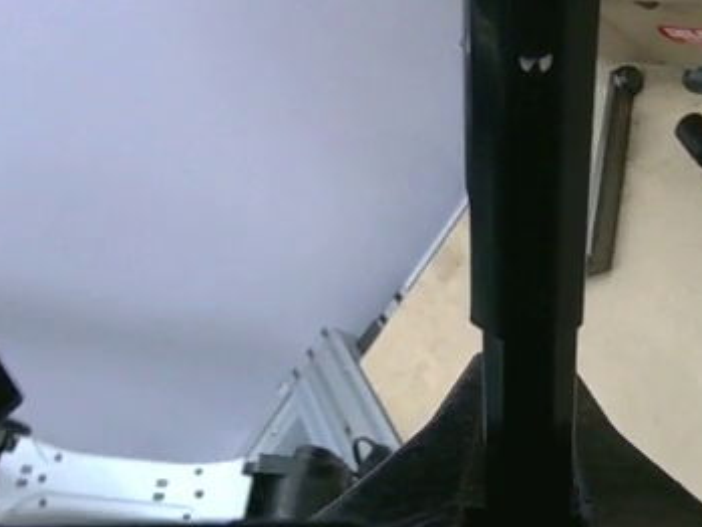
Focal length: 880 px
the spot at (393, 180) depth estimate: 36.8 inches
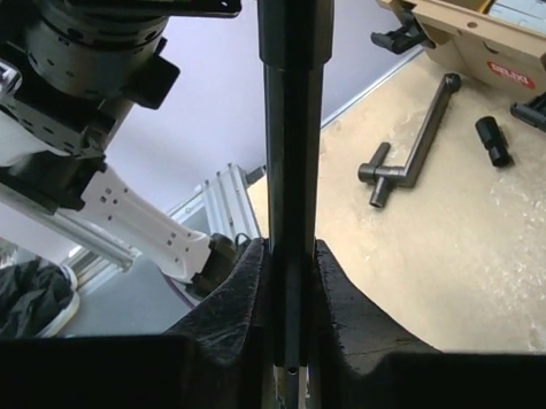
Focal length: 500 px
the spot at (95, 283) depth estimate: 41.9 inches
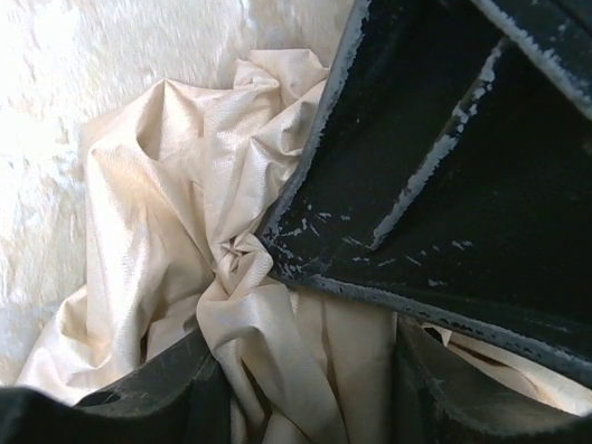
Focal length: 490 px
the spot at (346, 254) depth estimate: 3.7 inches
